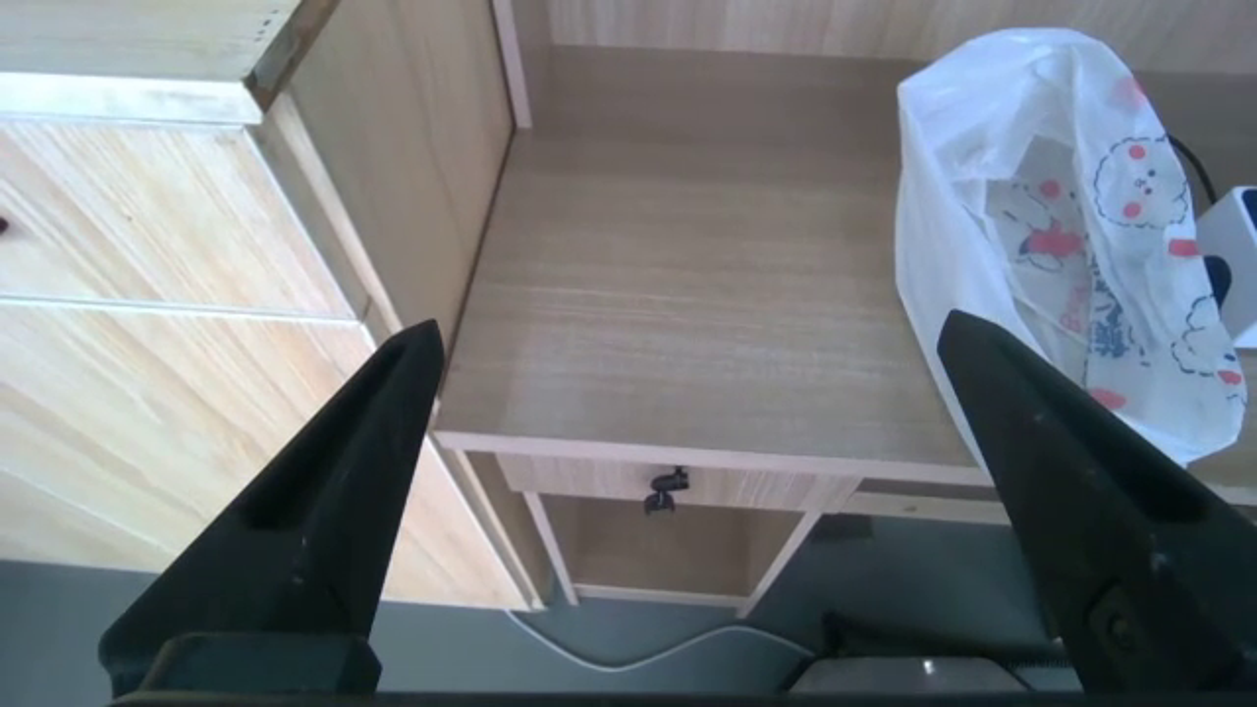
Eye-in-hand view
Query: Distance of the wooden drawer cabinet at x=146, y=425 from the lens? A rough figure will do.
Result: 19 in
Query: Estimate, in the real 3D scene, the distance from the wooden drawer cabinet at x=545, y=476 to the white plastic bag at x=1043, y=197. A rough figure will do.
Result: 19 in
